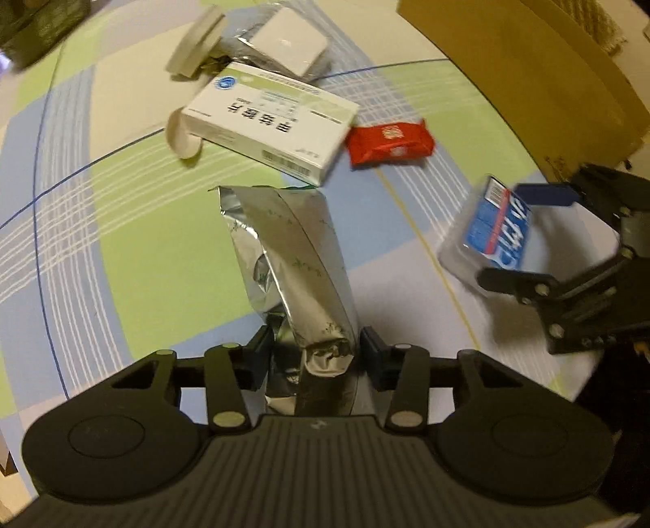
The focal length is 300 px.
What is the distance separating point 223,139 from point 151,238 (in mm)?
90

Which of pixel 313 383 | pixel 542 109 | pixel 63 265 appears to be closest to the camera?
pixel 313 383

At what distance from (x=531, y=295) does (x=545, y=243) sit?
14.0 centimetres

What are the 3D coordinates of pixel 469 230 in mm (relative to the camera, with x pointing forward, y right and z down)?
(181, 98, -19)

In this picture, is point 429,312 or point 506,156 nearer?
point 429,312

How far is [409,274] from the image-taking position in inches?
8.15

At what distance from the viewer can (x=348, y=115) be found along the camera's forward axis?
209mm

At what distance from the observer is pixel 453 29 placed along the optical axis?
254 mm

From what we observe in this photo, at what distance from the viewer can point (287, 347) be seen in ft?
0.402

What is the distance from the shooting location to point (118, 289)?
179 mm

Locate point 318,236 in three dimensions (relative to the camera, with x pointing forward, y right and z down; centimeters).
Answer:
(13.6, 0.0, -1.0)

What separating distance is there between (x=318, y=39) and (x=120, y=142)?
196 millimetres

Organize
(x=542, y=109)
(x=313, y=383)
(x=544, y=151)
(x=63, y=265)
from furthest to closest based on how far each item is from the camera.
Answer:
(x=544, y=151) → (x=542, y=109) → (x=63, y=265) → (x=313, y=383)

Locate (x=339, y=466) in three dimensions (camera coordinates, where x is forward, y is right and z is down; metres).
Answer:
(0.047, 0.004, 0.039)

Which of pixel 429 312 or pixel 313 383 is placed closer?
pixel 313 383

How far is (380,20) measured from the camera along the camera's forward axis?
0.983ft

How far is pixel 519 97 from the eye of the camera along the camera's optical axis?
0.769ft

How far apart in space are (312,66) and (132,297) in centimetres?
23.4

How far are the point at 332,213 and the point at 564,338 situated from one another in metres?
0.169

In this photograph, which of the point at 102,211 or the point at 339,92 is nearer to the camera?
the point at 102,211

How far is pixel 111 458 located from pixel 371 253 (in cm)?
19.1

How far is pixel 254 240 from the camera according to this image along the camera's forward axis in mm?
123

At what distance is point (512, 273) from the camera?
154mm
